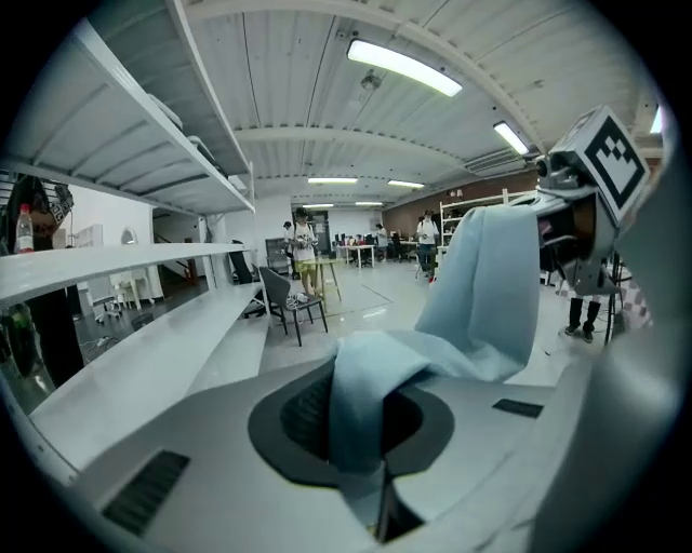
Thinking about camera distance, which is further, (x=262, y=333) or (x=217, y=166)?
(x=262, y=333)

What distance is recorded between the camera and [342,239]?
16.650 ft

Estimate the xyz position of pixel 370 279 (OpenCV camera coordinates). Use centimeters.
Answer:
(63.2, 15.7, 383.8)

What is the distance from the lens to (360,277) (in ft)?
13.476

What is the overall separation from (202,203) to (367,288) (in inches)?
110.62

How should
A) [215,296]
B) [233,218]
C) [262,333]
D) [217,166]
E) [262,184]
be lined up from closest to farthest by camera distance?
[217,166] < [215,296] < [262,333] < [262,184] < [233,218]

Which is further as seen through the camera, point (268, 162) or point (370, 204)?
point (370, 204)

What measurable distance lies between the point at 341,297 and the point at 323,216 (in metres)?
3.201

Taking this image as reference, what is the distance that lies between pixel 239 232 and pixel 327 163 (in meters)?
3.510

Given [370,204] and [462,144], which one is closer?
[462,144]

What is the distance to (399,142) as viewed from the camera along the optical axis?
253.2 cm

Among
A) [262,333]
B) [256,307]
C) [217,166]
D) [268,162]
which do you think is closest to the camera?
[217,166]

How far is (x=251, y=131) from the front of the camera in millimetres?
1793

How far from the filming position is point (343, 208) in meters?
5.024

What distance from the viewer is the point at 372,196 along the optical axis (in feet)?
16.397

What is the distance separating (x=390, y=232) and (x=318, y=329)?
443.3cm

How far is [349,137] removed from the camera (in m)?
2.256

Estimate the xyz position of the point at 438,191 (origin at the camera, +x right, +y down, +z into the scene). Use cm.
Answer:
(317.8, -272.5, 470.2)

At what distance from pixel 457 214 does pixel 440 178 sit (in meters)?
1.244

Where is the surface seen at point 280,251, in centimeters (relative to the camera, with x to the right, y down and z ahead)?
(-210.9, -72.0, 522.0)

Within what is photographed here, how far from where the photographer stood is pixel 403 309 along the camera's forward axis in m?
2.133

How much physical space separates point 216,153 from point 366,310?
2377 mm

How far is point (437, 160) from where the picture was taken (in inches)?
116.07
